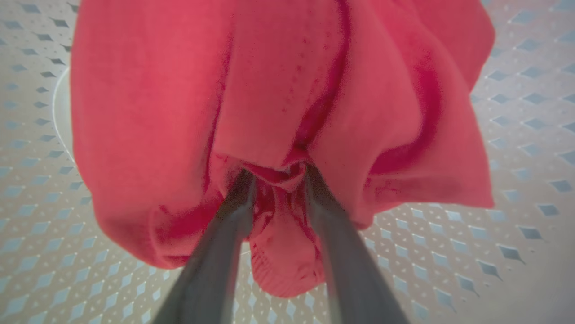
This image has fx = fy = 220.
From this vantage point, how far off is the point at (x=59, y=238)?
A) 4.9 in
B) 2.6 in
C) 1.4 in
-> A) 4.9 in
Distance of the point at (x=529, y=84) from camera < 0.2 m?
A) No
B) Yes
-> B) Yes
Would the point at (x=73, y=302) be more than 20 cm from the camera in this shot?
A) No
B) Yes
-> A) No
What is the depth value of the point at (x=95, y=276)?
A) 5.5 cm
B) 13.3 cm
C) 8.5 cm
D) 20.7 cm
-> B) 13.3 cm
